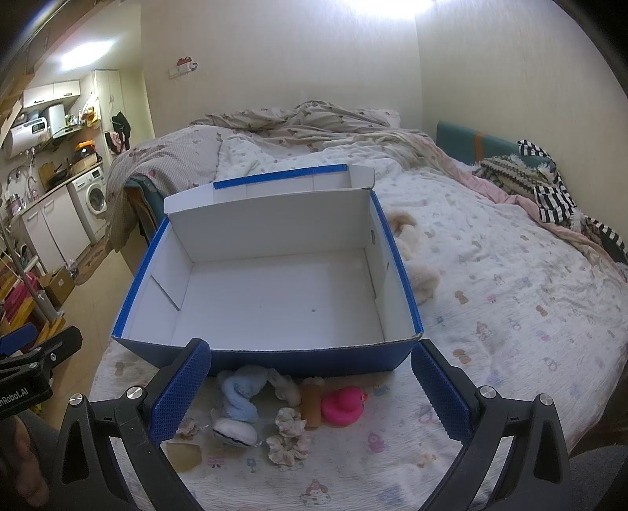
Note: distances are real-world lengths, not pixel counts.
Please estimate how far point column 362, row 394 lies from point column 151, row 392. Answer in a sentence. I'd say 22.2 cm.
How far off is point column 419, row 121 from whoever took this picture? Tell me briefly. 150.3 cm, roughly.
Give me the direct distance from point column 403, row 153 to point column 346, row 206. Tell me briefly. Close to 86.1 cm.
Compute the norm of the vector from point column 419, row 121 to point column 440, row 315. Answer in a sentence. The distance is about 184.5 cm.
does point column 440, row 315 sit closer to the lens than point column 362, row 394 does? No.
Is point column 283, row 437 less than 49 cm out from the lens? Yes.
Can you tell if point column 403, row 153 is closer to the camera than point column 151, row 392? No.
